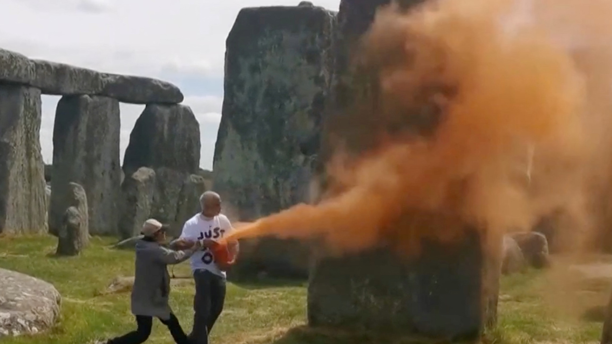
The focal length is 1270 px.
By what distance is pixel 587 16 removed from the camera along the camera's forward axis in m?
11.2

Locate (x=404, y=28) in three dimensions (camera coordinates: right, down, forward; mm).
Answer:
(902, -1306, 11523)

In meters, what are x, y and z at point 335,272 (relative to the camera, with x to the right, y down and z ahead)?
(0.28, 0.93, 11.72)

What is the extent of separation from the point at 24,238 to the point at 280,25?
23.1 ft

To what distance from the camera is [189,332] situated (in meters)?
12.6

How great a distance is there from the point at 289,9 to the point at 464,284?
10.7 meters

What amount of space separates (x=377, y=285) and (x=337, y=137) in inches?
56.8

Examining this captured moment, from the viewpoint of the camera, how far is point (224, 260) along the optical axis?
11.3m

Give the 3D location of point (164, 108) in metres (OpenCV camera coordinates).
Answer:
(-3.35, -1.50, 30.19)

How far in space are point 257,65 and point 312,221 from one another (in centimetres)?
1005

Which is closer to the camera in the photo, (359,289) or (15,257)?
(359,289)

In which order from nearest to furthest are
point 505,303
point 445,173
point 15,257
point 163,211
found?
point 445,173
point 505,303
point 15,257
point 163,211

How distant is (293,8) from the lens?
21210mm

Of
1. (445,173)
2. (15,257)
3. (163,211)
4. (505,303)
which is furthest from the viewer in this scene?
(163,211)

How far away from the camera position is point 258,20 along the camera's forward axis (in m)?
21.3

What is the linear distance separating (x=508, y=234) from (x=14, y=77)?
1063 centimetres

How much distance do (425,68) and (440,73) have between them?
5.4 inches

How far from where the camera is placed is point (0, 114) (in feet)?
83.1

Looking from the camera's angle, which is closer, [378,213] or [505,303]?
[378,213]

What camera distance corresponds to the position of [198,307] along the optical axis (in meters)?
11.1

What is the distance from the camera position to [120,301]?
1518 cm

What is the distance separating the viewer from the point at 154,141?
29.7 metres

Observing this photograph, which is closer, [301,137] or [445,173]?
[445,173]
